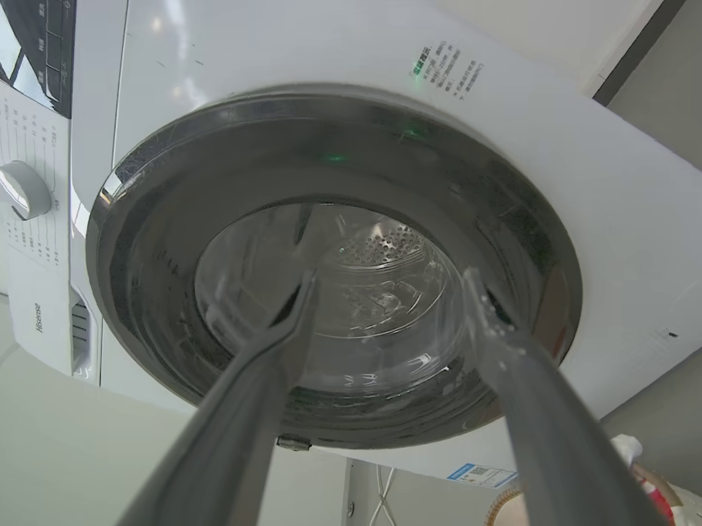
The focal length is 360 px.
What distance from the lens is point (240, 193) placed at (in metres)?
0.302

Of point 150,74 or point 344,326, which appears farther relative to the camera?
point 344,326

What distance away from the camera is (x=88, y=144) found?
0.354 meters

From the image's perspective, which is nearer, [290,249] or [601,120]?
[601,120]

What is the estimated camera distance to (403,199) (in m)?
0.285

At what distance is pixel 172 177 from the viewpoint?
0.297 m

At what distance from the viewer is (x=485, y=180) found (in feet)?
0.861

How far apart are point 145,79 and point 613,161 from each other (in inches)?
15.61

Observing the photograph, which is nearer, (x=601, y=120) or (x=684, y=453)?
(x=601, y=120)

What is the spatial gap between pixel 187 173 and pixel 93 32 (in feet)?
0.464

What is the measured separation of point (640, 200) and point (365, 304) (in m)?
0.317

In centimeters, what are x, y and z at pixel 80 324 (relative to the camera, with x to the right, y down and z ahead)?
(-35.1, 8.0, 49.1)

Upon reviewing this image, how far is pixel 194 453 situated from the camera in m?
0.063

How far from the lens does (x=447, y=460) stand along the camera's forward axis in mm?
585

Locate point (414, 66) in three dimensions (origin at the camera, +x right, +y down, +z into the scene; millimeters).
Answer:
(47, -147, 264)

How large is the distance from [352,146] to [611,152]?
0.745 feet

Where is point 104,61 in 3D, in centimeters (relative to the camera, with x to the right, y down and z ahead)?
(-20.7, -16.9, 31.1)

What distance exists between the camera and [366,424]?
1.638 feet

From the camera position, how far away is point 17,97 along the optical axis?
13.64 inches

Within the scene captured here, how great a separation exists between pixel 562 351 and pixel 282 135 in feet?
1.127

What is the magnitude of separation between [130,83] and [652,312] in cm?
58.2
